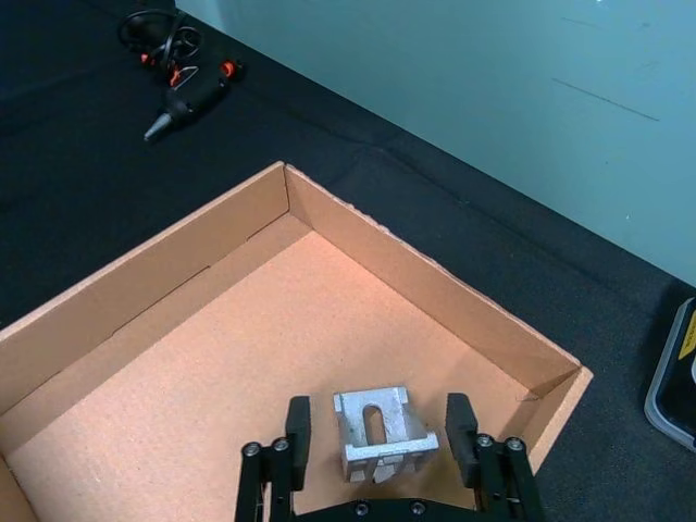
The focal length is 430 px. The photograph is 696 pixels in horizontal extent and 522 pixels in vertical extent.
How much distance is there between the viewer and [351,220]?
24.5 centimetres

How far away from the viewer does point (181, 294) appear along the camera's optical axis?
247 mm

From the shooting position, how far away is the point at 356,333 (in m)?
0.235

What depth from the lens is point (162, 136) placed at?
0.341m

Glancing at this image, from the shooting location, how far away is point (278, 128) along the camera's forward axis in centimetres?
35.1

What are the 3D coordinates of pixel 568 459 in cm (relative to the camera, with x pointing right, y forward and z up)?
(10.4, 20.0, -9.3)

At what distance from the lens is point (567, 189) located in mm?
585

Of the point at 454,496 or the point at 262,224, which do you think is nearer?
the point at 454,496

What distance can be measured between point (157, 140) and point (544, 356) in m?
0.312

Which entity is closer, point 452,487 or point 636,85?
point 452,487

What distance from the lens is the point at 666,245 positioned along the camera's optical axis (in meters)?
0.531

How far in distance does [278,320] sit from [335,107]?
214 mm

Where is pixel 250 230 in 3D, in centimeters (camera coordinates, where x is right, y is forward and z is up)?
(-6.1, 27.0, 2.0)

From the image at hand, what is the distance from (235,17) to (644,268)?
3.017ft

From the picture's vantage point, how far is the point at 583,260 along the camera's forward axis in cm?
27.4

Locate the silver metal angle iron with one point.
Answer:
[381, 438]

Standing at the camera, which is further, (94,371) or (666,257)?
(666,257)

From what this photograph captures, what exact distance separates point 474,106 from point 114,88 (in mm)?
459
